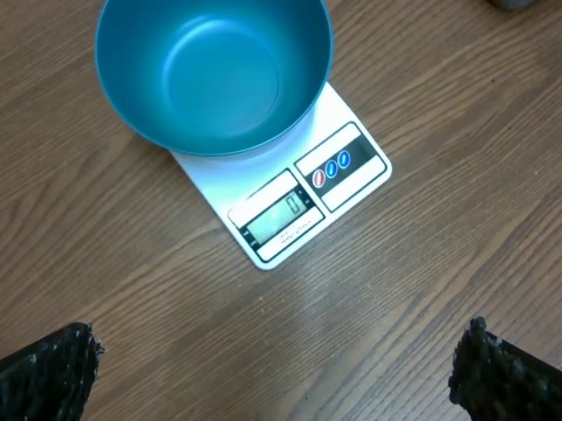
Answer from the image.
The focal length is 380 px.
Q1. Need depth of the point at x=412, y=240 from the camera.
A1. 0.352 meters.

Q2. Need depth of the point at x=242, y=382 from the camera.
A2. 0.331 meters.

Q3. Need depth of the point at x=38, y=319 from the camera.
A3. 0.337 meters.

Q4. Need depth of the point at x=247, y=345 from the camera.
A4. 0.336 meters.

Q5. Need depth of the point at x=136, y=69 from the camera.
A5. 0.308 meters.

Q6. Need depth of the point at x=500, y=34 from the camera.
A6. 0.385 meters.

